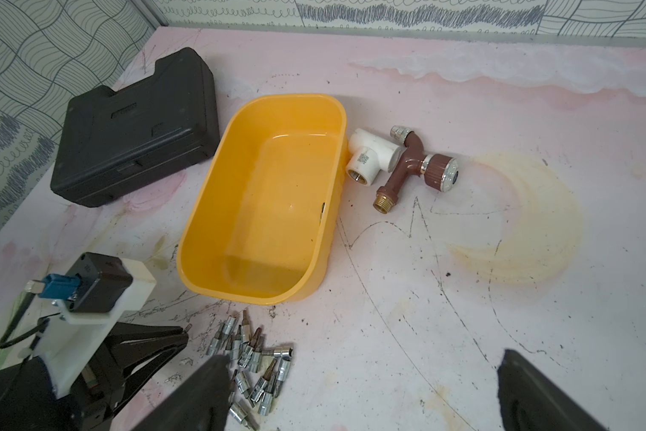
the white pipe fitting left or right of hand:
right
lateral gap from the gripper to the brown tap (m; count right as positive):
0.08
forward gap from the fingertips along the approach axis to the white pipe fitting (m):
0.28
